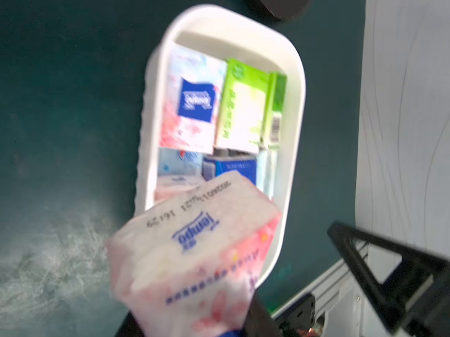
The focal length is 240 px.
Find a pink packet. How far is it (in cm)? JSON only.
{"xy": [193, 252], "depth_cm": 6.2}
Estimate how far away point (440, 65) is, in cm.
37.4
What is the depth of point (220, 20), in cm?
18.1
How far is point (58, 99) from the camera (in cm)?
18.8
